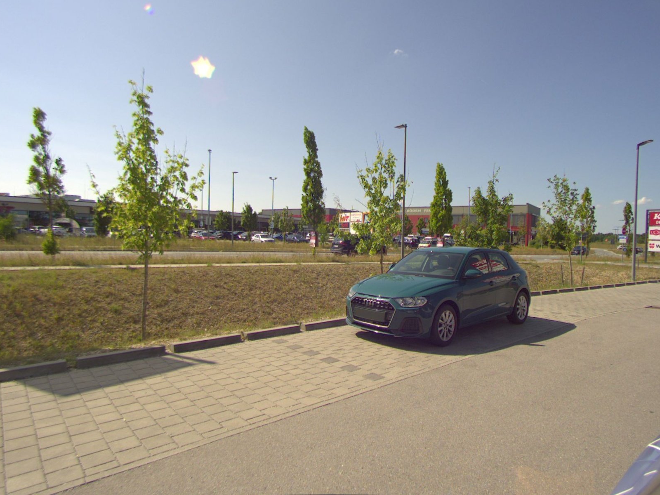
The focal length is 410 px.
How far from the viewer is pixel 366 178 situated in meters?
14.6

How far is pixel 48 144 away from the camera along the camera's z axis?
15.9 meters

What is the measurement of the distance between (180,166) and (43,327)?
4.82m

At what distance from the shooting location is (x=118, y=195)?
27.9ft

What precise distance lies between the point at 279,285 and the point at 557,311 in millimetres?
9393

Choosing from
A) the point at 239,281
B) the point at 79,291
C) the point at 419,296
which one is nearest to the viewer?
the point at 419,296

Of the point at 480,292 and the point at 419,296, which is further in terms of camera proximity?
the point at 480,292

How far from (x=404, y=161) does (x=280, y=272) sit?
30.5ft

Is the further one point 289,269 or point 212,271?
point 289,269

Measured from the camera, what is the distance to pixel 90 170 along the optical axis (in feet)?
29.7

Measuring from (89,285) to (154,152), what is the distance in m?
4.61

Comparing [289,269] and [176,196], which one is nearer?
[176,196]

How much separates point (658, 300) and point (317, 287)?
10.7m

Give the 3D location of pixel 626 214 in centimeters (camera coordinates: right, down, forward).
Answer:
(3434, -370, 4707)

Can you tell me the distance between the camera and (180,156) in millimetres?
9723

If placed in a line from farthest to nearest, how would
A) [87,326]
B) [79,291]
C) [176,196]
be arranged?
[79,291], [87,326], [176,196]

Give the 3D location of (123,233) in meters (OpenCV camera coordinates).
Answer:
(-4.70, -0.31, 9.33)

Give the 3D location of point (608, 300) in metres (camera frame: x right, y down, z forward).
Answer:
(7.50, 1.37, 10.99)

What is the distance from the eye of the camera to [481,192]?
60.1 ft

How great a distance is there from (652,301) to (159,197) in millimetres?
13108

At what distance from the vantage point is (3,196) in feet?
223

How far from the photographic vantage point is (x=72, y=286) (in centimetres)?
1116

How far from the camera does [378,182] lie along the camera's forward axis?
14.8 meters
